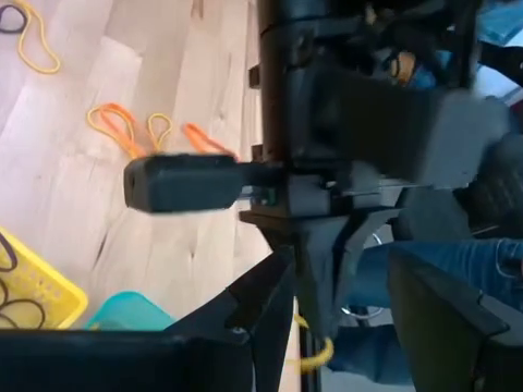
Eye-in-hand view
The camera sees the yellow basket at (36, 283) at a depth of 0.257 m.
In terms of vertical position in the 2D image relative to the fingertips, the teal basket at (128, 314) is further down.
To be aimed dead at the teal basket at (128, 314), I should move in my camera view down.
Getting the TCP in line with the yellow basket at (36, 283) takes 0.203 m to the left and 0.090 m down.
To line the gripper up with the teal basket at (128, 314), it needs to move 0.147 m to the left.
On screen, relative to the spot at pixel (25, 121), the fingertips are lower.
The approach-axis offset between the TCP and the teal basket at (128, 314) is 0.137 m.
